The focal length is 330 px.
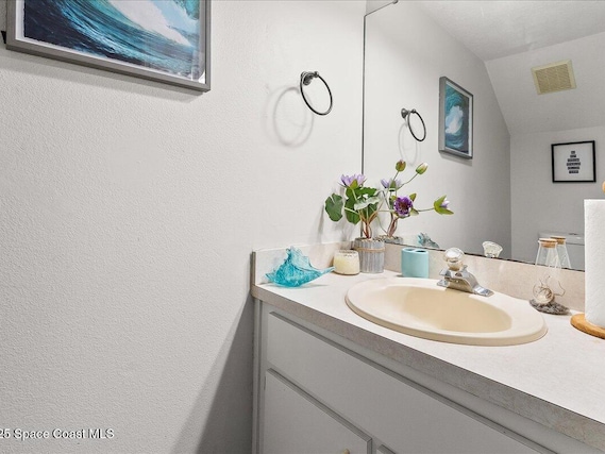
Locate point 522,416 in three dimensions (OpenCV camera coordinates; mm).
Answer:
(334, 287, 494)

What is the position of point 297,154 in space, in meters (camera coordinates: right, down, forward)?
(-0.02, -0.26, 1.19)

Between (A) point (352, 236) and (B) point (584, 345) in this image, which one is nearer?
(B) point (584, 345)

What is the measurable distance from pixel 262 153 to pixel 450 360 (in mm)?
808

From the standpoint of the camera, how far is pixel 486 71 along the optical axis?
107cm

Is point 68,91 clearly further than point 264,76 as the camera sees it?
No

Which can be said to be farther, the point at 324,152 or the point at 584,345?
the point at 324,152

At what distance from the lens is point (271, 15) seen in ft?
3.65

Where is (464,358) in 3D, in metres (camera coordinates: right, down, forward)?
(0.29, 0.24, 0.59)

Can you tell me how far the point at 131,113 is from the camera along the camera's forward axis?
874 millimetres

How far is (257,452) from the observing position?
1103 mm

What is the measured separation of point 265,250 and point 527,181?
84 cm

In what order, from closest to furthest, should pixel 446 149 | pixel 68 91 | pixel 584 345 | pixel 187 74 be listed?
pixel 584 345 < pixel 68 91 < pixel 187 74 < pixel 446 149

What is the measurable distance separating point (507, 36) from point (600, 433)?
1079 millimetres

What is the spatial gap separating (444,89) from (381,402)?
1063mm

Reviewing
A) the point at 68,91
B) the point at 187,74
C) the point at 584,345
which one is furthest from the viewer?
the point at 187,74

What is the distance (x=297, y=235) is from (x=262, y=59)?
60cm

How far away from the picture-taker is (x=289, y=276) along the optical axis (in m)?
1.05

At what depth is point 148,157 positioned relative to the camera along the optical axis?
0.90m

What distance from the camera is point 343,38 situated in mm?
1332

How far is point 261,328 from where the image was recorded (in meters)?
1.09

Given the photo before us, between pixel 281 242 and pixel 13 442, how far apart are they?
0.82m

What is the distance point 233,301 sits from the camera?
1064 millimetres
